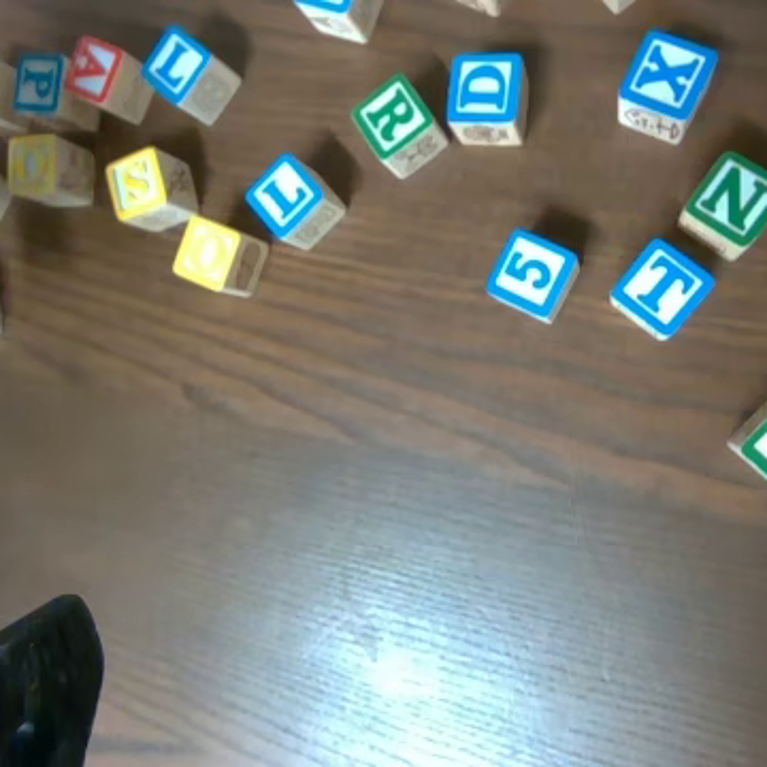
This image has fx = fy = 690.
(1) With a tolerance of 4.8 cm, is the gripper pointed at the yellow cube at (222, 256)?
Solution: No
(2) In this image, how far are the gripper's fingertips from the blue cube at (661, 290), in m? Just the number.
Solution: 0.219
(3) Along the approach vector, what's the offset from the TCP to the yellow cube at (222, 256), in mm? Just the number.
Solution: 254
